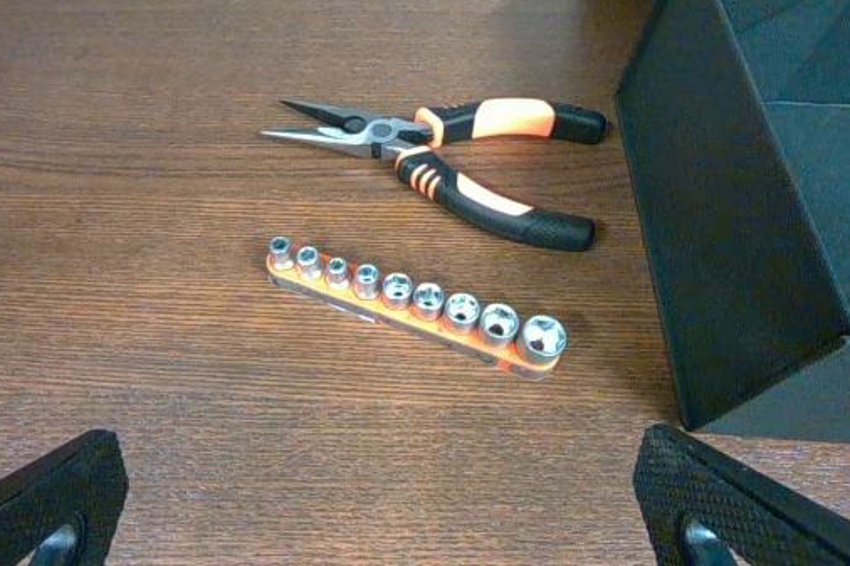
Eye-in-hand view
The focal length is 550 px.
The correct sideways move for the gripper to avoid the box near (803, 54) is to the left.
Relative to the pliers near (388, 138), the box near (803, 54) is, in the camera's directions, 19.2 centimeters right, 3.7 centimeters up and 1.1 centimeters back.
